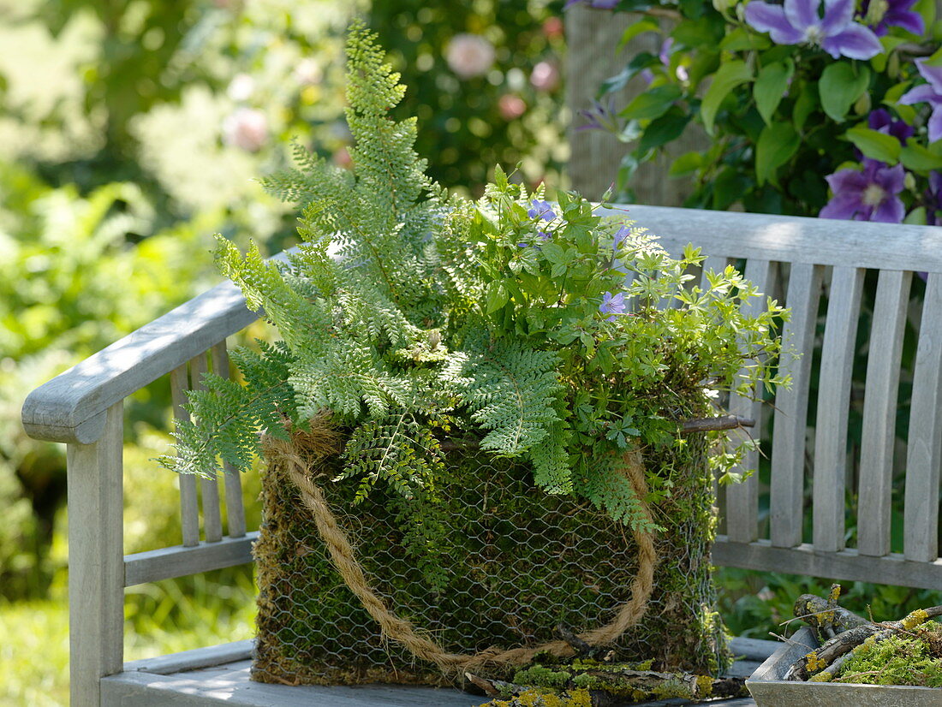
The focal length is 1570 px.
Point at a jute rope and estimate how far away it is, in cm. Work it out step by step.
Location: (423, 638)
Endpoints: (267, 456), (643, 614)
Apparent size = √((643 - 267)² + (614 - 456)²) = 408 px
Real size ≈ 35.4 cm
Distance = focal length · real size / apparent size = 1570 · 35.4 / 408 = 136.2 cm
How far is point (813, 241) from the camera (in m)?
1.572
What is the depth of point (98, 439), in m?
1.415
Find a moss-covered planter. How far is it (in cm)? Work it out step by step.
Location: (482, 572)
Endpoints: (260, 586), (708, 560)
Apparent size = √((708 - 260)² + (586 - 560)²) = 449 px
Real size ≈ 39.5 cm
Distance = focal length · real size / apparent size = 1570 · 39.5 / 449 = 138.1 cm
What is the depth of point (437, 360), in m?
1.370
